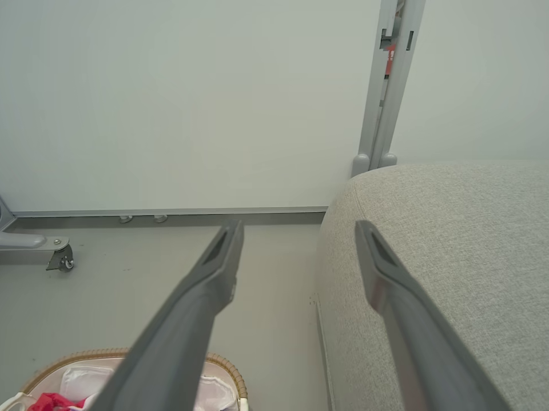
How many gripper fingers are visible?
Two gripper fingers are visible.
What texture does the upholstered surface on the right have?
It has a finely speckled, woven-looking texture.
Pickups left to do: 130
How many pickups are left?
130 pickups
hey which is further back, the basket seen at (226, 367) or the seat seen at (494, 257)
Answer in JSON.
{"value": "basket"}
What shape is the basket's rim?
The basket's rim is rounded.
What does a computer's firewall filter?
Network traffic
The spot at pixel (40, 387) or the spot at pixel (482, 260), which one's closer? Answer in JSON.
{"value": "spot at pixel (482, 260)"}
